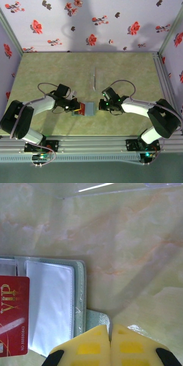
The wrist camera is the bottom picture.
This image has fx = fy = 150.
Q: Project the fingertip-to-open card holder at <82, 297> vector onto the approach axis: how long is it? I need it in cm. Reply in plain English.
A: The axial distance from the jaws to the open card holder at <82, 297> is 3.4 cm.
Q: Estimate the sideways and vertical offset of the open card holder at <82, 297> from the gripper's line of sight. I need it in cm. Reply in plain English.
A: To line the gripper up with the open card holder at <82, 297>, it should move 2.2 cm left and 0.4 cm up.
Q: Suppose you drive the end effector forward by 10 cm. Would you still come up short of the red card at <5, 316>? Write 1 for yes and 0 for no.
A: 0
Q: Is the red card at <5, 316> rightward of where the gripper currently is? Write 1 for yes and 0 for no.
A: 0
